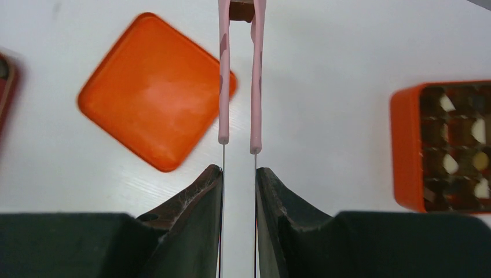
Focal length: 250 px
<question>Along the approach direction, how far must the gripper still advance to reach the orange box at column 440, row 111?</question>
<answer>The orange box at column 440, row 111 is 6.7 in ahead.</answer>
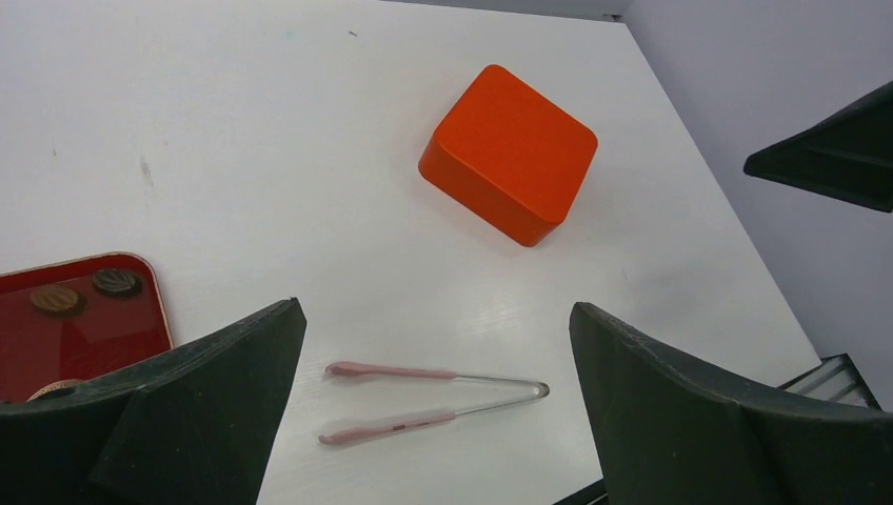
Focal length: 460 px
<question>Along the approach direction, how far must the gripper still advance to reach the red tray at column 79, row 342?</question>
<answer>The red tray at column 79, row 342 is 3.7 in ahead.</answer>
